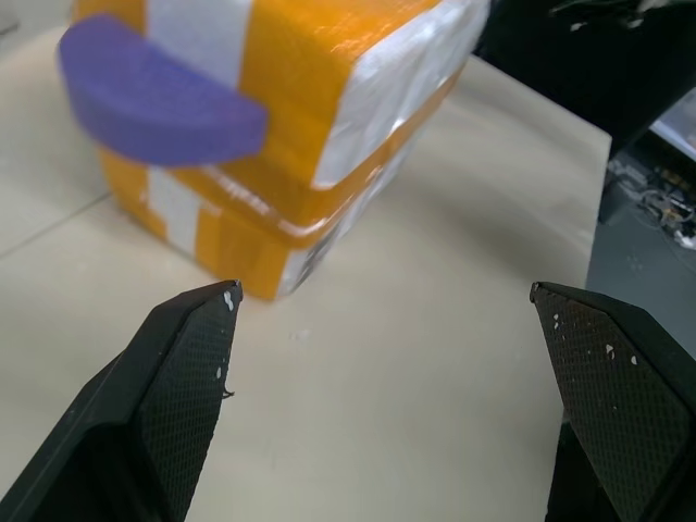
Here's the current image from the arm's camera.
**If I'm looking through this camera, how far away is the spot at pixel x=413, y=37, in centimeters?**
17.9 centimeters

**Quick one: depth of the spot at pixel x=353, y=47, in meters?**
0.151 meters

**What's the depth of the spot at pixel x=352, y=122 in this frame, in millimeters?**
179 millimeters

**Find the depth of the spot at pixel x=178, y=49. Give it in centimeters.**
17.3 centimeters

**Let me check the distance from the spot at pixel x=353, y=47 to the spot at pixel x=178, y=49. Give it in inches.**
3.0 inches

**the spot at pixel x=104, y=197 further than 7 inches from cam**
yes

